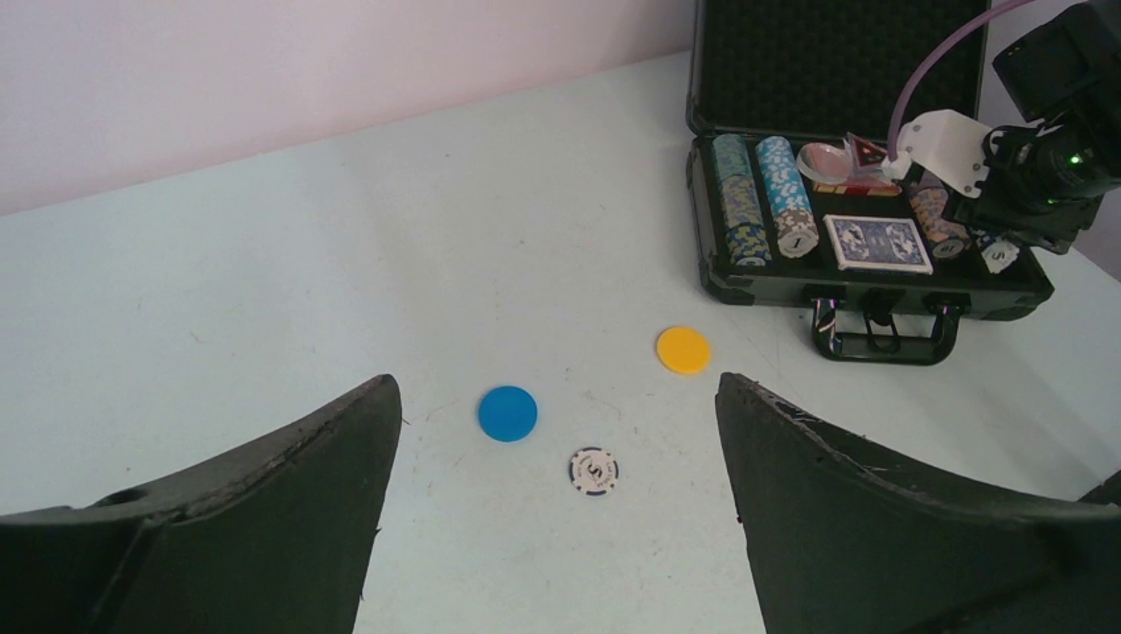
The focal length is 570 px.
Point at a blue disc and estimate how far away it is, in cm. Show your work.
Pixel: (508, 408)
Endpoints: (479, 414), (537, 414)
Apparent span = 537 − 479 = 58 px
Actual span ≈ 4.9 cm
Distance from the camera = focal length × actual span / apparent span = 570 × 4.9 / 58 = 48.2 cm
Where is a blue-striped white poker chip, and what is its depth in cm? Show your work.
Pixel: (594, 468)
Endpoints: (570, 471), (618, 471)
Apparent span = 618 − 570 = 48 px
Actual span ≈ 3.9 cm
Distance from the camera = focal length × actual span / apparent span = 570 × 3.9 / 48 = 46.3 cm
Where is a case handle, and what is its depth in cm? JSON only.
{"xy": [842, 346], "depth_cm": 52.4}
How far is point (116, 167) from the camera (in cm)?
59.3
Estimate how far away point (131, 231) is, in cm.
57.0
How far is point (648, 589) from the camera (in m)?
0.413
